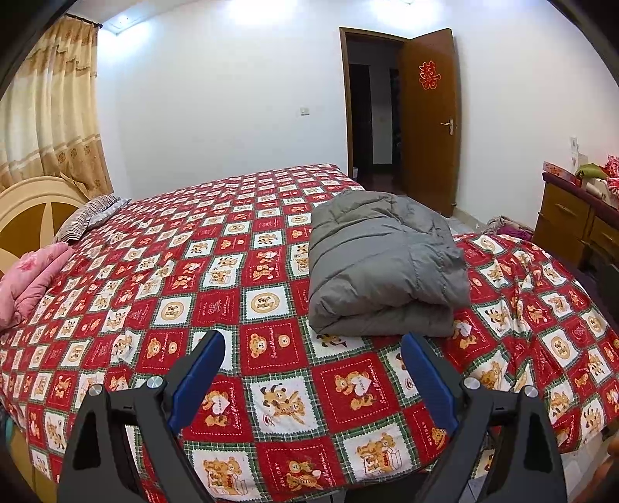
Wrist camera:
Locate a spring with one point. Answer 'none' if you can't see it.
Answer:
none
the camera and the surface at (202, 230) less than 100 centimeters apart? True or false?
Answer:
True.
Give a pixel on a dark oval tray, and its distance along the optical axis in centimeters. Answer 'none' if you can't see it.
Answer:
none
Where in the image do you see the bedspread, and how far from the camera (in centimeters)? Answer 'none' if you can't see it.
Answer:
(193, 271), 49.4 centimeters
